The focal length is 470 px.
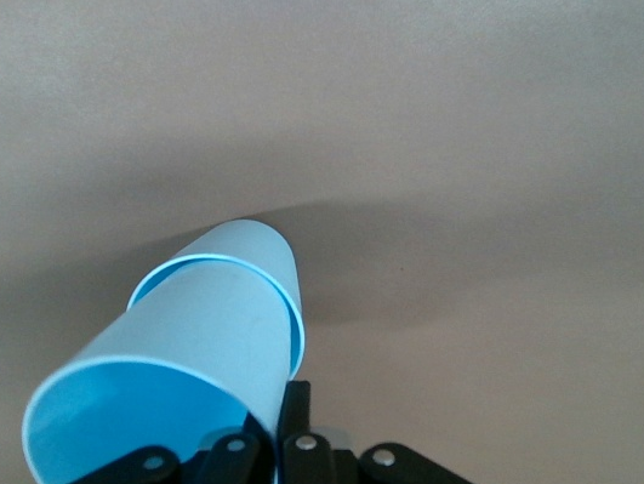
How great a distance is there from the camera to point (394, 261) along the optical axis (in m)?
0.268

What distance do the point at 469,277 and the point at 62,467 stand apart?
0.213 metres

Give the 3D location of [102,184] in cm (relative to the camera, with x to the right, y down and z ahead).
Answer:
(-11.9, -3.1, 25.2)

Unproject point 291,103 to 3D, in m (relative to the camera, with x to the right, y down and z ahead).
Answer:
(-0.016, -0.071, 0.238)

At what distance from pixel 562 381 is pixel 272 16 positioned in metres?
0.269

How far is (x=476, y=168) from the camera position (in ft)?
0.810

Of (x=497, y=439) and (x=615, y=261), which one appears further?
(x=497, y=439)

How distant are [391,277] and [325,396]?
0.092 metres

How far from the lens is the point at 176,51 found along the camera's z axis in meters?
0.229

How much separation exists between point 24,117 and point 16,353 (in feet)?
0.493

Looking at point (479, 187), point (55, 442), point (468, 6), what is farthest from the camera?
point (479, 187)

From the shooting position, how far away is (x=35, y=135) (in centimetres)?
24.3

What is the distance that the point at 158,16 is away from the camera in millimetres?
223

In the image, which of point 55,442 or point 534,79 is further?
point 534,79

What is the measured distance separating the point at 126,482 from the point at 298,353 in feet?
0.346

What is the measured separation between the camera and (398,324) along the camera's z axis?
0.283 m

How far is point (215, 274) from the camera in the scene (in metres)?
0.174

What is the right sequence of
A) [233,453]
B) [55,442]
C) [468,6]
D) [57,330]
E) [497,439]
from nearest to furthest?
[233,453], [55,442], [468,6], [57,330], [497,439]

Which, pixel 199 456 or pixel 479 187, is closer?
pixel 199 456

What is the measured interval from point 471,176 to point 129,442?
199mm

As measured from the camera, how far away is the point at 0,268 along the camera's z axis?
0.891 feet

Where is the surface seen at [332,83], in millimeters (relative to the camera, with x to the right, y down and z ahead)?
(5, -80, 234)

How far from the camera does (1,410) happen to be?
30.9cm
